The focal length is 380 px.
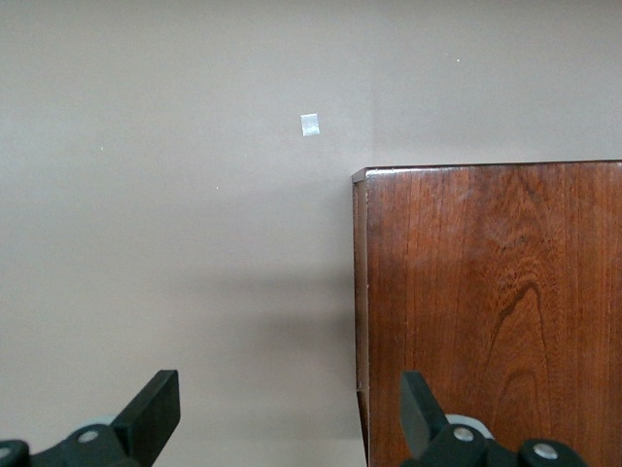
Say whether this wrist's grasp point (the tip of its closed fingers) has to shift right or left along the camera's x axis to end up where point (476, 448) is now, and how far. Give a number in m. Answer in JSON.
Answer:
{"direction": "right", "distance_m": 0.053}

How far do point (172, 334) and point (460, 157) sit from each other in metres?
0.52

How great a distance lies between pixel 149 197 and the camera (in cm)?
56.9

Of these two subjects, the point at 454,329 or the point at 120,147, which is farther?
the point at 120,147

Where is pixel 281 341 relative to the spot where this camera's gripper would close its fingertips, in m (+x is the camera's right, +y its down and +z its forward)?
(-0.041, 0.100, 0.427)

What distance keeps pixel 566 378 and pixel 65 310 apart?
68.5cm

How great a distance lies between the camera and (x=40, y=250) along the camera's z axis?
0.58 metres

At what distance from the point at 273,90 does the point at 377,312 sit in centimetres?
35.8

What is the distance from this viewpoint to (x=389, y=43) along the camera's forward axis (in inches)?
20.96

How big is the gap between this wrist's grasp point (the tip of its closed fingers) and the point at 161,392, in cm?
5.4

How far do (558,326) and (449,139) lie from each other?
296 millimetres

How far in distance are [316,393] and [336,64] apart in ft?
1.65

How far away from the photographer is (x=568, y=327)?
1.193ft

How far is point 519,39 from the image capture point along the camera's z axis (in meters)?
0.53

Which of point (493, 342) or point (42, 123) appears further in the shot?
point (42, 123)

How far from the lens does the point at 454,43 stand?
0.53m

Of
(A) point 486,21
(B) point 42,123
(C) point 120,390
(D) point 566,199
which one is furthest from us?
(C) point 120,390

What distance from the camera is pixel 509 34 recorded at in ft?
1.73

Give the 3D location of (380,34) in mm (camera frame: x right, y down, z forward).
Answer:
(94, -288, 531)

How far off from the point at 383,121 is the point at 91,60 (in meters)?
0.44

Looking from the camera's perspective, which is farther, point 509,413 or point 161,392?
point 509,413

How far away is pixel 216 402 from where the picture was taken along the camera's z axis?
0.61 metres

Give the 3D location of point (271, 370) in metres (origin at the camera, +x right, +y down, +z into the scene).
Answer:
(-0.067, 0.210, 0.598)

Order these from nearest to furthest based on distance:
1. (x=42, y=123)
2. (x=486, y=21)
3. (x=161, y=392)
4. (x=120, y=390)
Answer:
(x=161, y=392)
(x=486, y=21)
(x=42, y=123)
(x=120, y=390)

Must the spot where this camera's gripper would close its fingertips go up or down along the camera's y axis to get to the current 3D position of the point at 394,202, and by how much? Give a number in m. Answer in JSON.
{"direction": "up", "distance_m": 0.095}

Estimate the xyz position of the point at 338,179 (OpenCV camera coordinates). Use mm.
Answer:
(36, -86, 558)

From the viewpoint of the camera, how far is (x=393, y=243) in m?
0.36
